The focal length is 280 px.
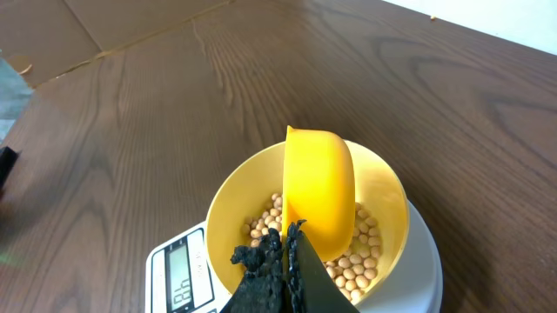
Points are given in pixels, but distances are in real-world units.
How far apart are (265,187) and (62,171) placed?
0.382 m

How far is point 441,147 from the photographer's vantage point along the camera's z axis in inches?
10.60

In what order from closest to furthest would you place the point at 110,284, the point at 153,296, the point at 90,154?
the point at 153,296 < the point at 110,284 < the point at 90,154

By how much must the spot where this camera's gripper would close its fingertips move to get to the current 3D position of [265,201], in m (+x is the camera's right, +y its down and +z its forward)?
(-0.008, 0.001, 0.123)

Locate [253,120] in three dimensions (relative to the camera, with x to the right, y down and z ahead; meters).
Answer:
(-0.030, -0.047, 0.382)

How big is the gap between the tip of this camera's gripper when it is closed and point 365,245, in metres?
0.104

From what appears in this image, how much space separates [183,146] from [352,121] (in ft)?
0.735

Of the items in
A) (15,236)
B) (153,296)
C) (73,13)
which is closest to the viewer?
(153,296)

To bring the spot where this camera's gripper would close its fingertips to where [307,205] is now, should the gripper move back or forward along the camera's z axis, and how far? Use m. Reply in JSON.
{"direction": "forward", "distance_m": 0.019}

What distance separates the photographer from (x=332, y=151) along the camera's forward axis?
0.401ft

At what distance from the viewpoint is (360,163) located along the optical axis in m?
0.186

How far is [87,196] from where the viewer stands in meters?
0.368

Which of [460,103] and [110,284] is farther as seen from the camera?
[460,103]

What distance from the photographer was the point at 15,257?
0.326 metres

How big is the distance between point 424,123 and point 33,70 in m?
0.946

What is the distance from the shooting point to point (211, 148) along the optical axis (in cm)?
36.5

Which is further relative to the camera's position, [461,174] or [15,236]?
[15,236]

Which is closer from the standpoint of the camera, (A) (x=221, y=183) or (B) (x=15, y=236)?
(A) (x=221, y=183)

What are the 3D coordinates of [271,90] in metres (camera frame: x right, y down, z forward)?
(-0.007, -0.095, 0.421)

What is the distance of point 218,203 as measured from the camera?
18.9 centimetres

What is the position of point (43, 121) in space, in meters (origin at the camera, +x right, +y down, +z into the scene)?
(-0.482, -0.070, 0.581)

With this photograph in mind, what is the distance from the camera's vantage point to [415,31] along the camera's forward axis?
0.426 metres

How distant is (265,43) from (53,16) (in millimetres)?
569

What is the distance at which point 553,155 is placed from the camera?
0.766ft

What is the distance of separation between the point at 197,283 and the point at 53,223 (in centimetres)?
25.3

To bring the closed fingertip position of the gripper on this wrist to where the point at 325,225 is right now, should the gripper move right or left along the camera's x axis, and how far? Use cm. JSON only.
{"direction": "right", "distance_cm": 2.0}

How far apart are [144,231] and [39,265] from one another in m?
0.126
